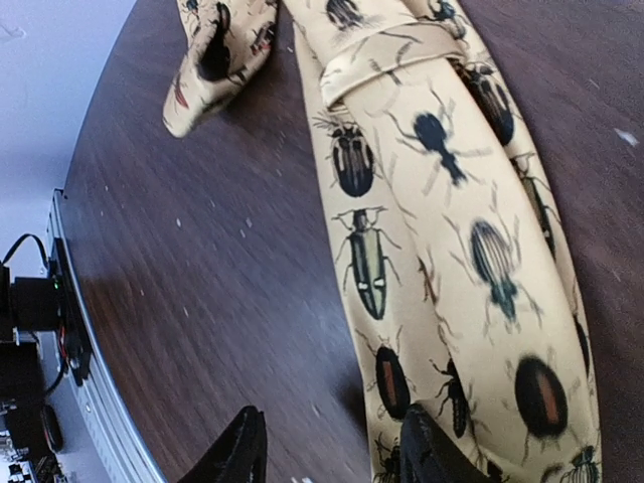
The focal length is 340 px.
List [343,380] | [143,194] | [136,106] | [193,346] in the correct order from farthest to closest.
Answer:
[136,106] > [143,194] > [193,346] > [343,380]

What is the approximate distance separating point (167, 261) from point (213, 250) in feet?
0.147

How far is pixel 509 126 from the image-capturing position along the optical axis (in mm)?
79

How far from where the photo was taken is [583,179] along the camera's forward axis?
7.2cm

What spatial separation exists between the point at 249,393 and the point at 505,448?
0.341ft

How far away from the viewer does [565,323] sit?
6.5 cm

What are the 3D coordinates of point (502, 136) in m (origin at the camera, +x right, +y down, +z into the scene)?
(0.047, -0.028, 0.080)

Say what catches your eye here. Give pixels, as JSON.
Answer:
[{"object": "tie", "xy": [443, 252]}]

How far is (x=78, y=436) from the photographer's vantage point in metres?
0.308

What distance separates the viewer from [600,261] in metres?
0.069

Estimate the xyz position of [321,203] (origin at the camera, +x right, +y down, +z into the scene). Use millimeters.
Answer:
(-2, -13, 119)

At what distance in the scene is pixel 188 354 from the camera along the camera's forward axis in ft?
0.531

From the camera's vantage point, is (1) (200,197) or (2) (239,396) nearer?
(2) (239,396)

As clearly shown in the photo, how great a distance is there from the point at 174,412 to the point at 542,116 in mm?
223

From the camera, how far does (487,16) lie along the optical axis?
87 mm

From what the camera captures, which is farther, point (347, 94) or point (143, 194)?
point (143, 194)

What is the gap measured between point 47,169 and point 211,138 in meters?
0.408

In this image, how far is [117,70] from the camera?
0.926 ft
